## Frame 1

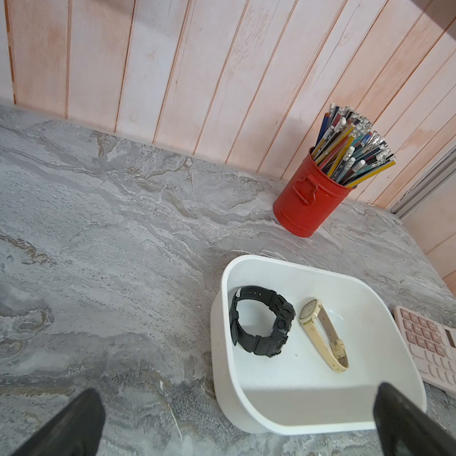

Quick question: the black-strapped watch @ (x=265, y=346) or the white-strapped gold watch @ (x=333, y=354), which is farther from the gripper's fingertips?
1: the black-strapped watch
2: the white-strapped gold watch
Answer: 2
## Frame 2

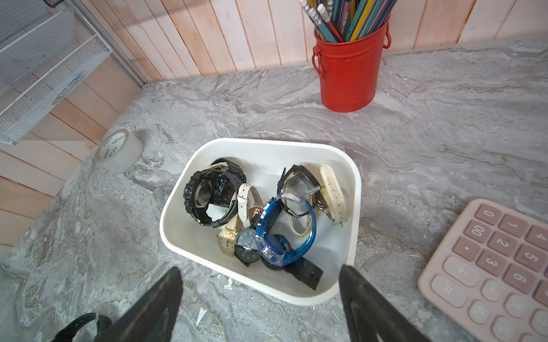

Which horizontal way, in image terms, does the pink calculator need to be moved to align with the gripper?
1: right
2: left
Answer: 2
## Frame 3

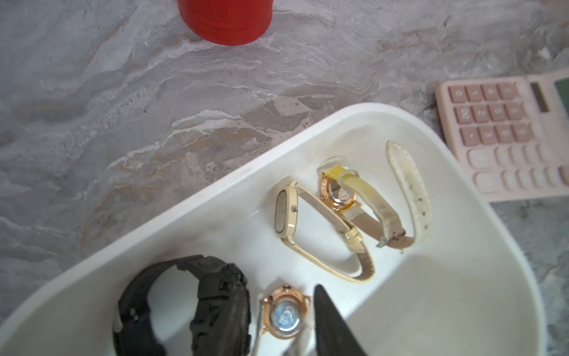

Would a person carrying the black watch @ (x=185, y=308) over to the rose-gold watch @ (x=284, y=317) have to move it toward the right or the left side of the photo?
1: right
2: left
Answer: 1
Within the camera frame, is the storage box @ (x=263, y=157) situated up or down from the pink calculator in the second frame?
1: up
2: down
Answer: 1
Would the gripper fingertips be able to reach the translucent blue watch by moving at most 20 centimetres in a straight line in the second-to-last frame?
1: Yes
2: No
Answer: 1
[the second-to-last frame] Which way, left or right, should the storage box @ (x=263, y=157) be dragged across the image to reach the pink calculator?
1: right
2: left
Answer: 1
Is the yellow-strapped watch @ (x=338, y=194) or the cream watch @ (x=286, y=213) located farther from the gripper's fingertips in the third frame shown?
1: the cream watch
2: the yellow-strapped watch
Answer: 2
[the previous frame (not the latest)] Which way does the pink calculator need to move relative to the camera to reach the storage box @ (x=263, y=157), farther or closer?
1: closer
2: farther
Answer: 2
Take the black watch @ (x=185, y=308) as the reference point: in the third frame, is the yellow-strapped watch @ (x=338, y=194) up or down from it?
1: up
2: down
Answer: 1
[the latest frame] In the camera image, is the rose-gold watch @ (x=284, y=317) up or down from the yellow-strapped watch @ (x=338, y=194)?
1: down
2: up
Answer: 1
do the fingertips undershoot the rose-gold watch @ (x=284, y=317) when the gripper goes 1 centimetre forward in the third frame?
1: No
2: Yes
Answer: 2
